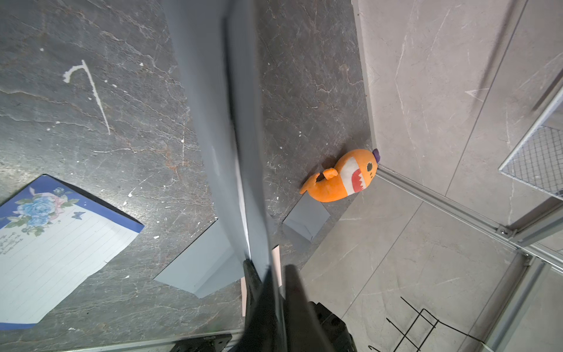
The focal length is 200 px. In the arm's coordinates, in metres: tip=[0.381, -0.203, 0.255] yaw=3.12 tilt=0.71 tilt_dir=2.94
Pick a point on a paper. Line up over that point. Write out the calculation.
Paper: pixel (63, 235)
Going straight down, the gripper lands at: (157, 126)
Offset right in the picture ≈ -0.129 m
Offset up in the picture ≈ -0.093 m
Picture right, in the arm's axes = (cos(yaw), sin(yaw)) = (cos(3.12), sin(3.12)) = (-1.000, 0.022)
Picture up, in the arm's axes = (-sin(yaw), cos(yaw)) = (-0.022, -1.000)
Move = offset right * picture right + offset up * picture up = -0.129 * (-1.000, 0.022) + (-0.093) * (-0.022, -1.000) = (0.131, 0.090) m
Target = tip + move = (0.381, -0.203) + (0.131, 0.090) = (0.512, -0.113) m
Length of the move = sqrt(0.131^2 + 0.090^2) = 0.159 m
Lined up to begin with (within 0.02 m)? 0.159 >= 0.02, so no
